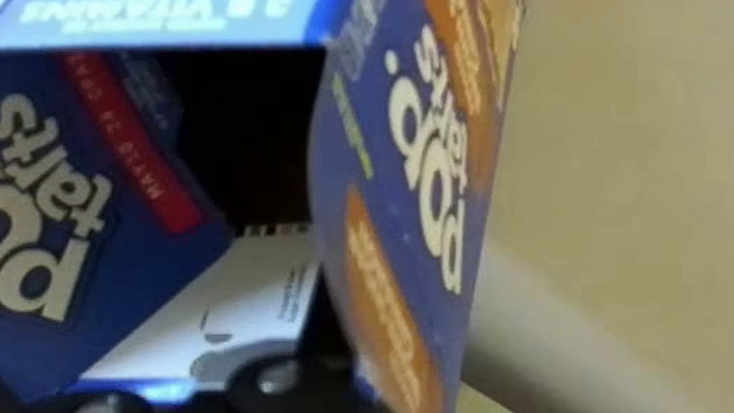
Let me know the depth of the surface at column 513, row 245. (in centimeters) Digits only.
35.5
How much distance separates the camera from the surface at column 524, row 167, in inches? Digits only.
12.8
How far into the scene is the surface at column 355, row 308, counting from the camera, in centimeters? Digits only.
14.3
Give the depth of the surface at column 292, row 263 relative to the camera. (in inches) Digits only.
9.1
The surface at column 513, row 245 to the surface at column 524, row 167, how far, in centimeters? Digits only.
3.9
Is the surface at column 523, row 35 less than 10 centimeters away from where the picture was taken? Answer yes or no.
No
